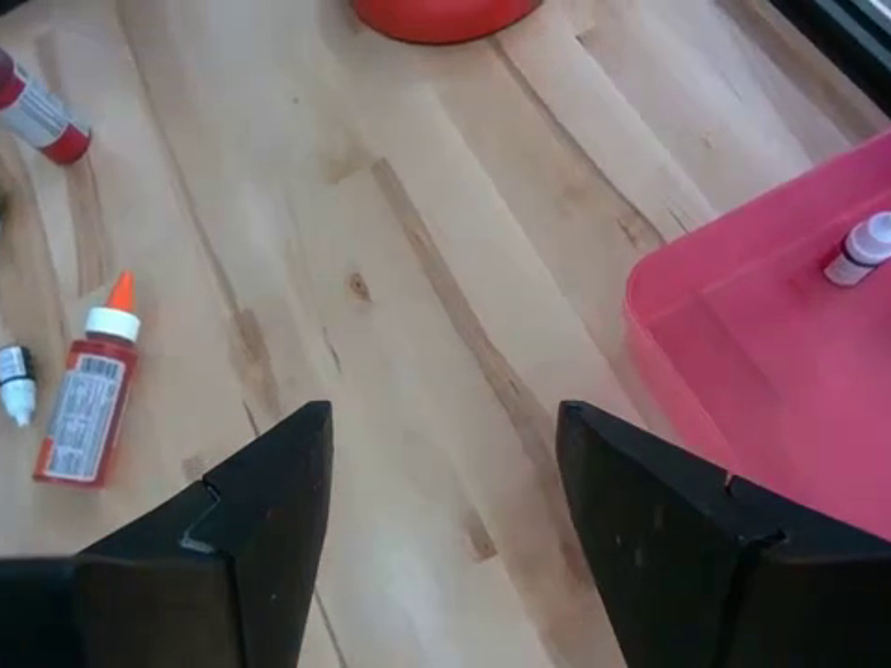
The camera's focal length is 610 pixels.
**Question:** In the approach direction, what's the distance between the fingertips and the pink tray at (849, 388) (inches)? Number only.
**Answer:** 5.7

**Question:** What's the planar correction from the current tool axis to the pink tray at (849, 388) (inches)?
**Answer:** right: 7.4 / down: 2.4

